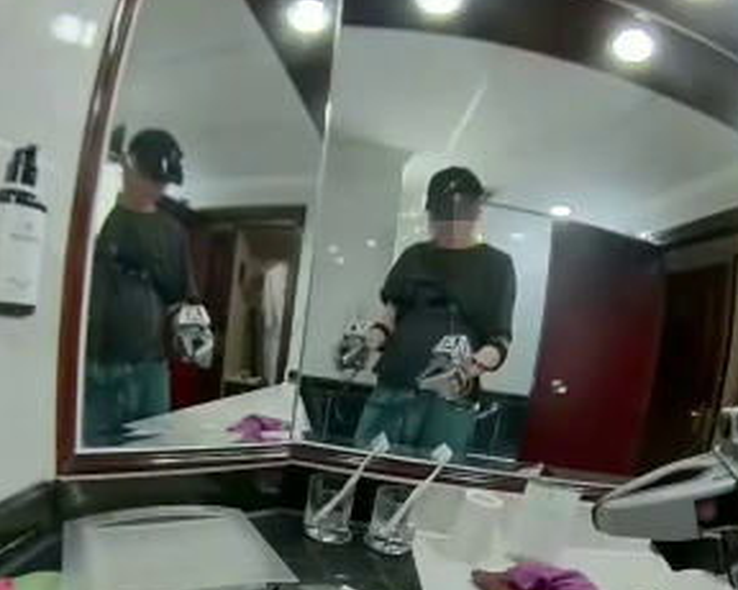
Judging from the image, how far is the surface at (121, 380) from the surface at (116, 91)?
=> 40.8 cm
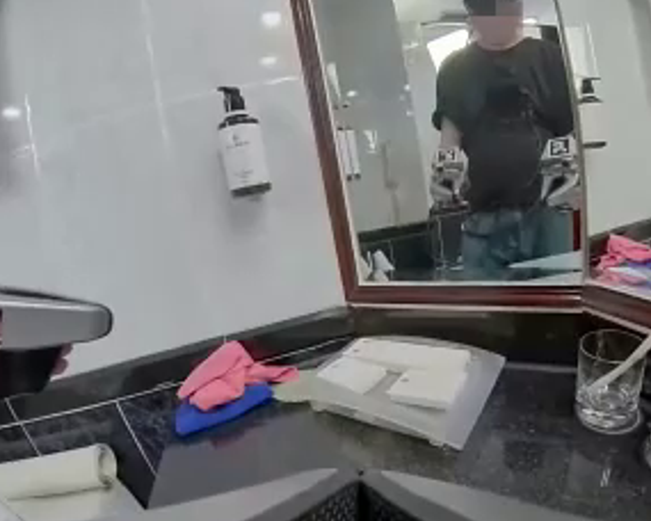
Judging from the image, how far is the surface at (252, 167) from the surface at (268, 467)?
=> 40.3 cm
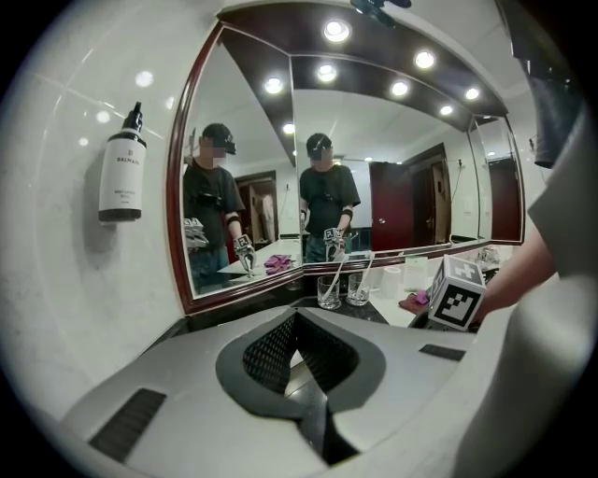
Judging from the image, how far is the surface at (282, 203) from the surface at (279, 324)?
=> 225.9 cm
